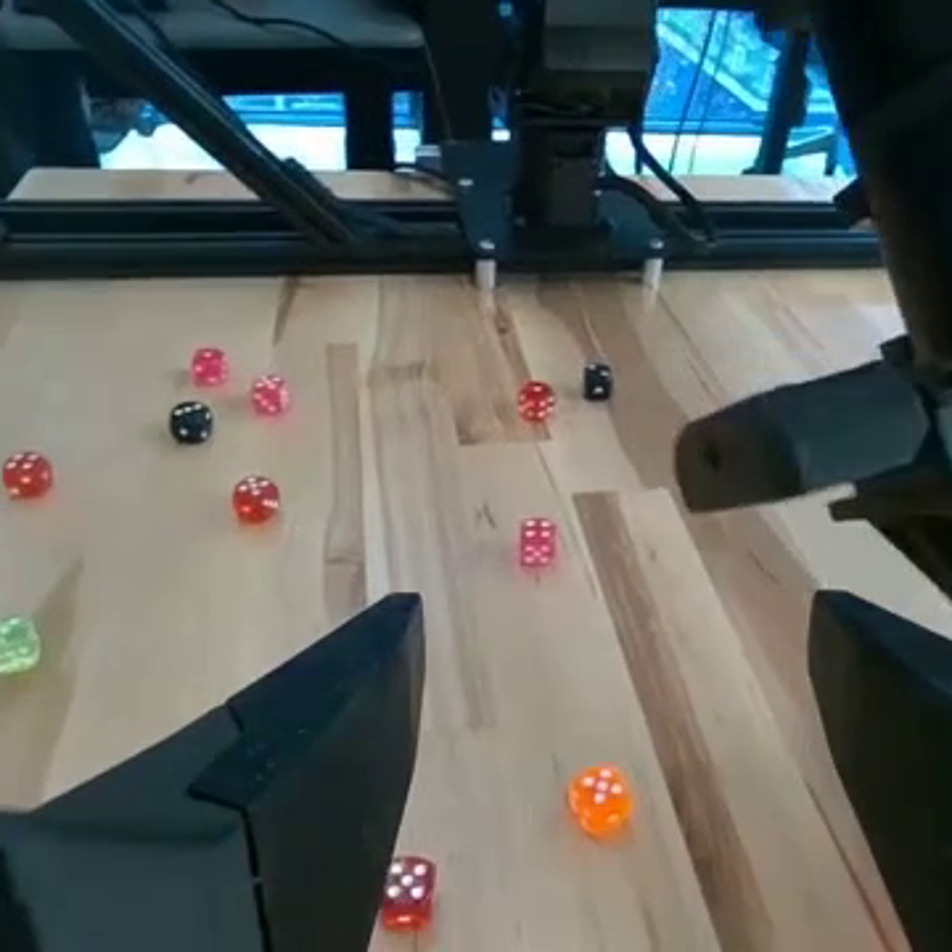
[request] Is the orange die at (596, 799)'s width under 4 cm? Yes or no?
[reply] yes
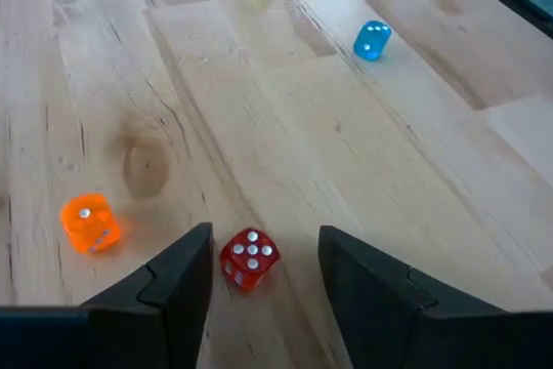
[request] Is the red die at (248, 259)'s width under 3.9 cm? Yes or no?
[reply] yes
